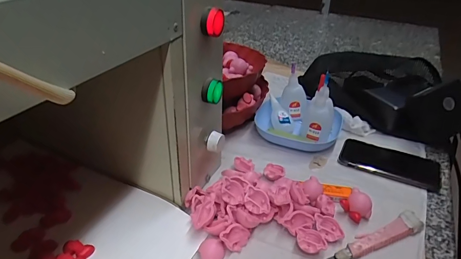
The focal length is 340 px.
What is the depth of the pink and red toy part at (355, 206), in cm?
42.3
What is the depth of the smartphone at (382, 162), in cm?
51.3
